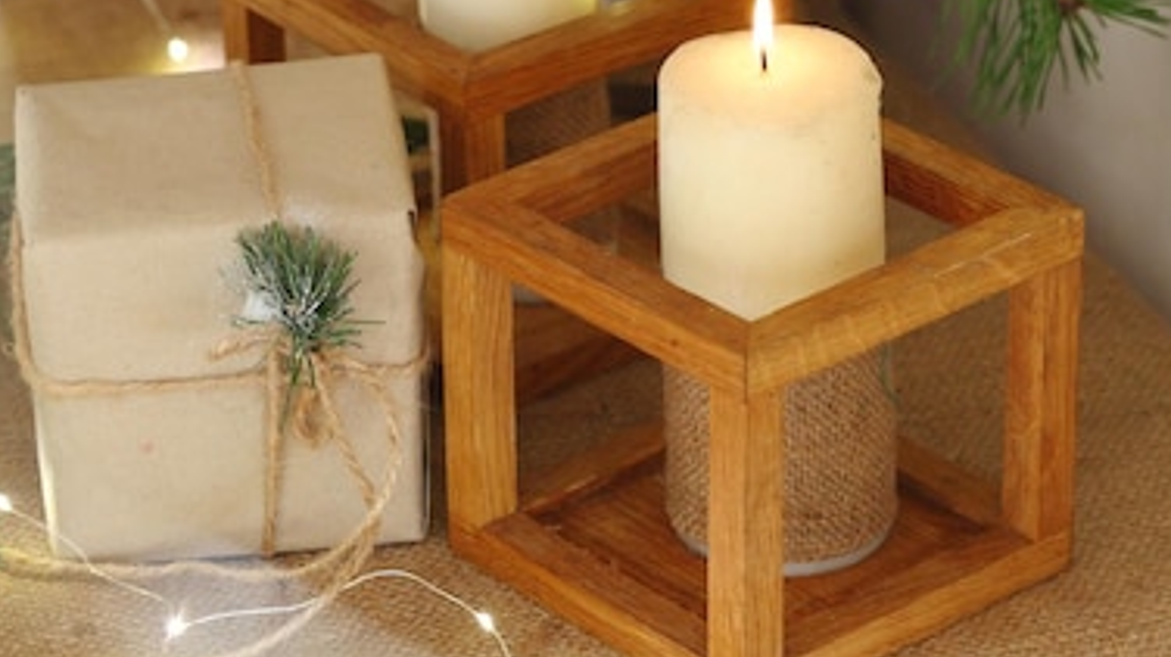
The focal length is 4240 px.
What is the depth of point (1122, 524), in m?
1.276
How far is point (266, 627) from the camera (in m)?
1.253
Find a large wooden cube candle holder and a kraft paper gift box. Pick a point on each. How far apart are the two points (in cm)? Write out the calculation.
Large wooden cube candle holder: pixel (749, 375), depth ≈ 113.9 cm
Kraft paper gift box: pixel (185, 306), depth ≈ 122.4 cm
Difference in the image plane ≈ 15.8 cm
Depth difference = 122.4 − 113.9 = 8.5 cm
Straight-line distance = √(difference in the image plane² + depth difference²) = √(15.8² + 8.5²) = 17.9 cm
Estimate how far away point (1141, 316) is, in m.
1.384
